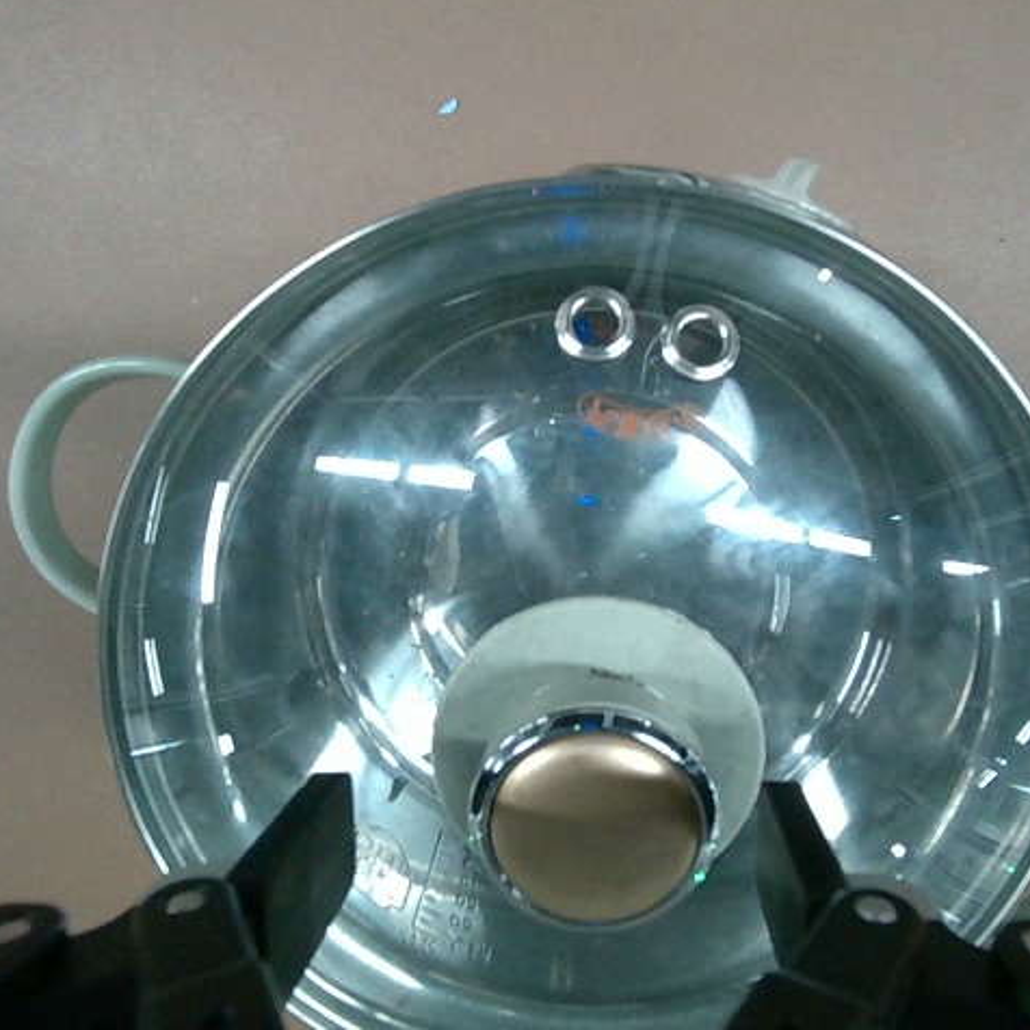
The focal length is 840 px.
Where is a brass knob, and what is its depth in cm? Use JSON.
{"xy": [598, 829], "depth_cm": 14.3}
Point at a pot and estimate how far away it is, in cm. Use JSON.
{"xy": [598, 500], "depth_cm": 20.6}
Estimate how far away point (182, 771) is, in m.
0.21
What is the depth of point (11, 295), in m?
0.31
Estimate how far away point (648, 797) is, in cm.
14.2
